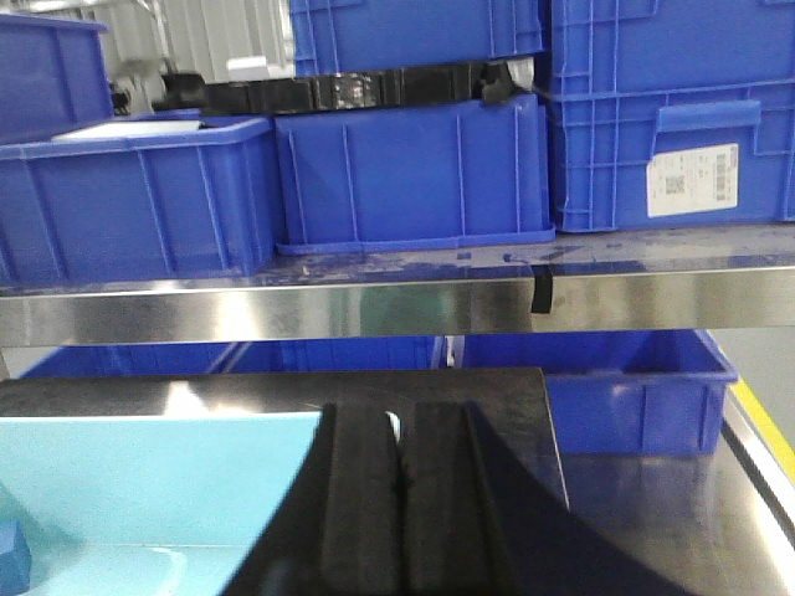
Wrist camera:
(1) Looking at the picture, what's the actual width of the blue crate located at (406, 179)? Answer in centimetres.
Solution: approximately 16.8 centimetres
